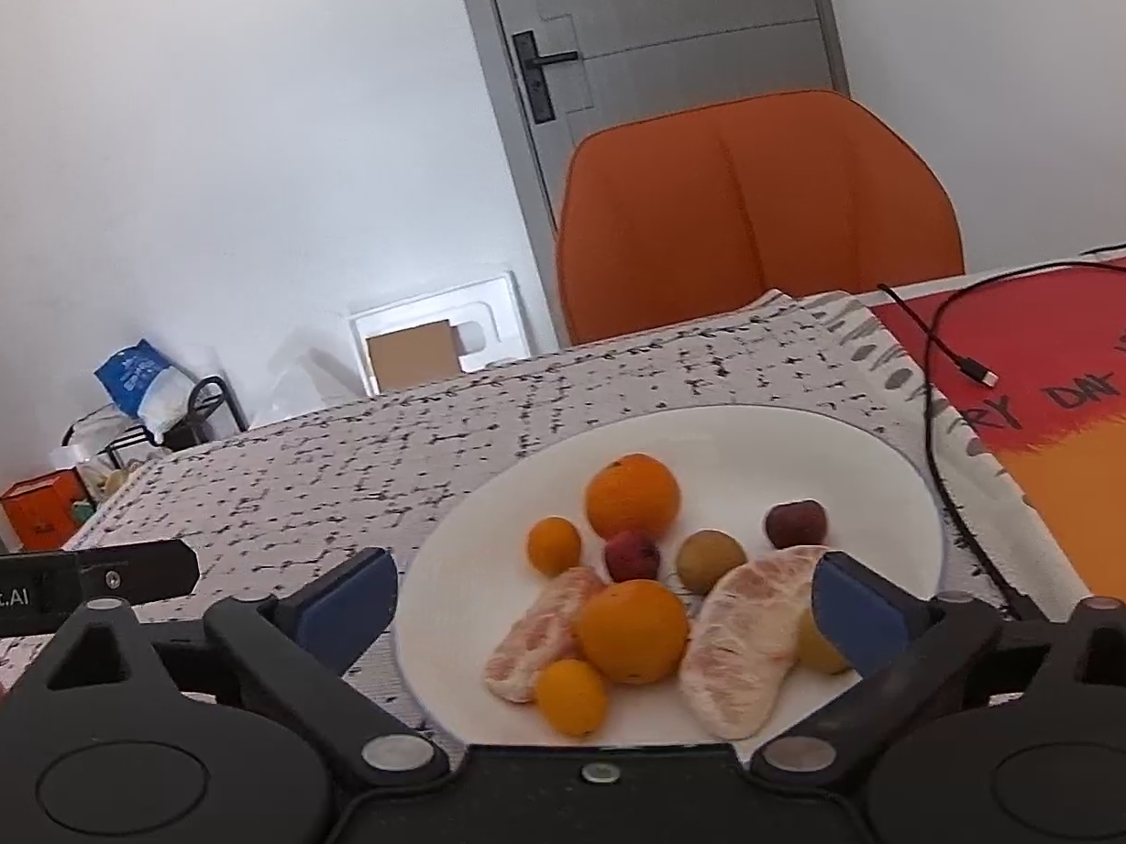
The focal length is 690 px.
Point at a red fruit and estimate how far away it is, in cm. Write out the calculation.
Position in the image: (634, 558)
Edge pixels: (604, 557), (659, 554)
Size in the image = sqrt((659 - 604)^2 + (557 - 554)^2) = 55 px
Actual size ≈ 2.2 cm
Distance = focal length * actual size / size in the image = 690 * 2.2 / 55 = 27.6 cm
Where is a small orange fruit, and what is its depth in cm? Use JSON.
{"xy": [629, 629], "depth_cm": 21.5}
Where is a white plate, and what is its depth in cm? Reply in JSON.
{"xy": [736, 459], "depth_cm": 31.0}
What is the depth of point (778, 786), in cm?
5.2
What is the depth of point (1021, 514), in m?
0.236
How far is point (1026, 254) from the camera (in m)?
0.986
